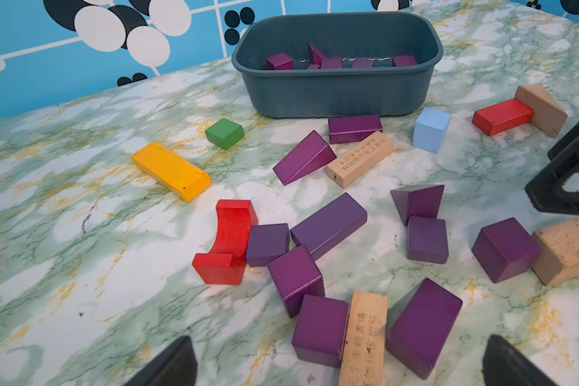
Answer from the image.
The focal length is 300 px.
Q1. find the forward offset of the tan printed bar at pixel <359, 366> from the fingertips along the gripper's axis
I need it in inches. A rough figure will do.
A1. roughly 2 in

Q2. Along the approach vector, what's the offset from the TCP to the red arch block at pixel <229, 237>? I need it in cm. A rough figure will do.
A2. roughly 14 cm

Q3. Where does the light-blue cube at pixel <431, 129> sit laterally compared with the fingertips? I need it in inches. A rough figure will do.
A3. right 4 in

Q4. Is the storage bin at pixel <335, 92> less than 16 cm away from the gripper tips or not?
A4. no

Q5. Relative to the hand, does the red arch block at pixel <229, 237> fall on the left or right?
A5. left

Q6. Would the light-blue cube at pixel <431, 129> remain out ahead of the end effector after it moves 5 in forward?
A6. yes

